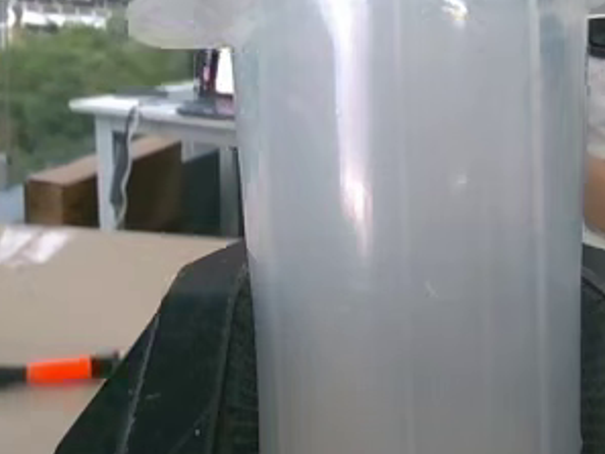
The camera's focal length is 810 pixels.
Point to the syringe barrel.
(388, 318)
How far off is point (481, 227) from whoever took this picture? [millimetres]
75
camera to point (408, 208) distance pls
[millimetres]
76
